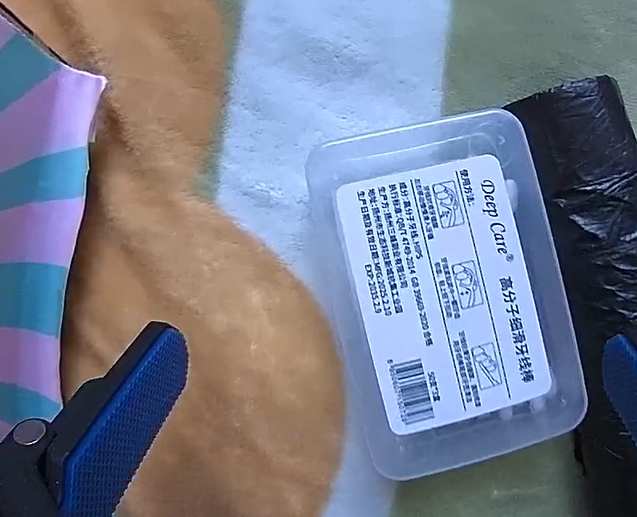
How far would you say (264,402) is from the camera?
14.6cm

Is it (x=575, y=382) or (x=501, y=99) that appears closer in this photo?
(x=575, y=382)

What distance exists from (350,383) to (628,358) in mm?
79

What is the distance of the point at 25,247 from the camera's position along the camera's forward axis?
134mm

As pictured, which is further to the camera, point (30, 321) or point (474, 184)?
point (30, 321)

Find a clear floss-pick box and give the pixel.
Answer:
[445,292]

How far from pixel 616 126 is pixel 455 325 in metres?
0.072

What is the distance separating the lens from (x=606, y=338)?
0.396ft

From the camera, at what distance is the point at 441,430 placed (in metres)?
0.117

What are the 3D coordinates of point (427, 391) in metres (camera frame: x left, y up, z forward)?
(-0.025, -0.032, 0.113)

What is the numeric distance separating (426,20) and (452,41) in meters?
0.011

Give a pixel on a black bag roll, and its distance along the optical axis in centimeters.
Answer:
(614,308), 11.9 centimeters

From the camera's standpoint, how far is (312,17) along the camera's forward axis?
0.142 metres

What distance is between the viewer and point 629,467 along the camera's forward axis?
11.9 centimetres

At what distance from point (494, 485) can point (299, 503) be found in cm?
6.2

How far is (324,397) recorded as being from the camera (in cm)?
14.4

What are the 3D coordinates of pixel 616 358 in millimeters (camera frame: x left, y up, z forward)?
(-66, -25, 96)

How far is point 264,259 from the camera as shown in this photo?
14.9 cm
